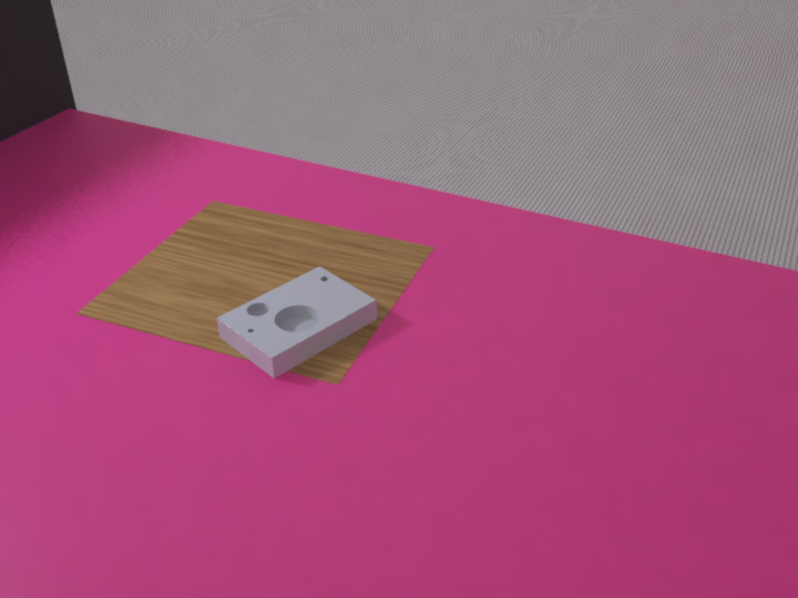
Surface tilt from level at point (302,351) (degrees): 90
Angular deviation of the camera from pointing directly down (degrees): 55
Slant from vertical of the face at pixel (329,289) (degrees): 90
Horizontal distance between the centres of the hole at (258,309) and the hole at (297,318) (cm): 3.7
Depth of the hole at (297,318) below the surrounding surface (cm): 1.2
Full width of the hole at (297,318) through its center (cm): 3.8
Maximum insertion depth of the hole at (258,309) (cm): 0.8
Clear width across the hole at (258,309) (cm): 1.9
